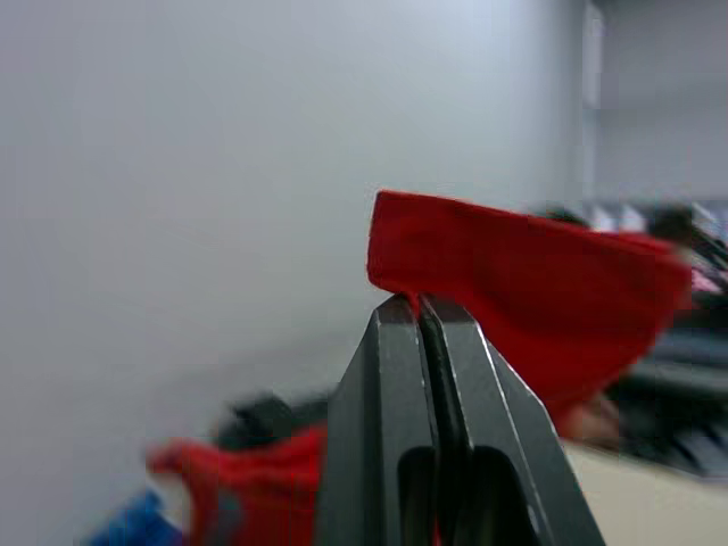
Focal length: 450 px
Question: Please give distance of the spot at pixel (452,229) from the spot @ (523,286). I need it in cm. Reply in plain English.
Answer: Close to 2.2 centimetres.

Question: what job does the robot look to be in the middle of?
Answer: It seems to be handling fabric, with a piece held up in the gripper.

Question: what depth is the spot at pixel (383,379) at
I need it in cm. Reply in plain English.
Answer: 6.7 centimetres from the camera.

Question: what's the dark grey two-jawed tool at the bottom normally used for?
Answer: It's used for gripping and picking things up.

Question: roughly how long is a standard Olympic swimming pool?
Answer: An Olympic swimming pool is 50 metres long.

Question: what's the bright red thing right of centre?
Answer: A piece of red cloth

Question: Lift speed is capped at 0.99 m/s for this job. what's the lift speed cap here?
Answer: The lift speed is capped at 0.99 m/s.

